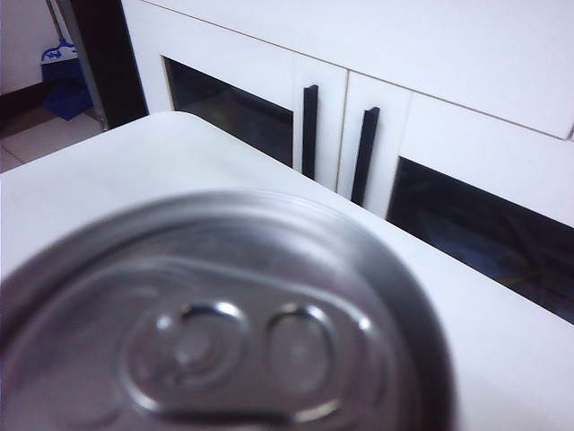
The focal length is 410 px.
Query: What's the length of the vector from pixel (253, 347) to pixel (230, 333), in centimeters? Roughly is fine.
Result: 2 centimeters
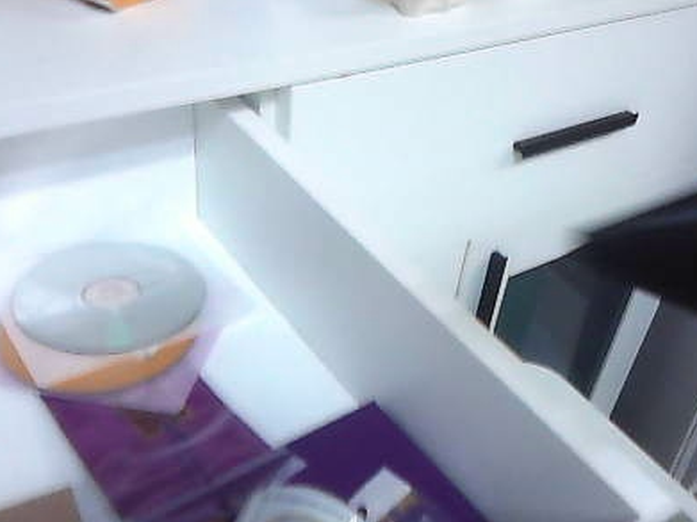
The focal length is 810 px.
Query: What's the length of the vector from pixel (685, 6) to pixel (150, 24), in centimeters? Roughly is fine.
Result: 48 centimeters
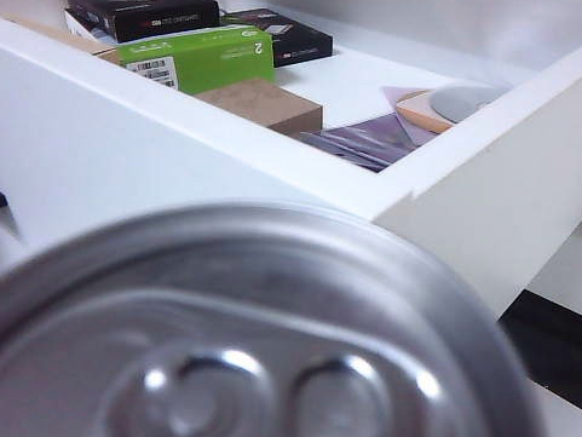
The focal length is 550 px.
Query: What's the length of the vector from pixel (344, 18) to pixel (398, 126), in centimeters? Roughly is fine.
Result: 18 centimeters
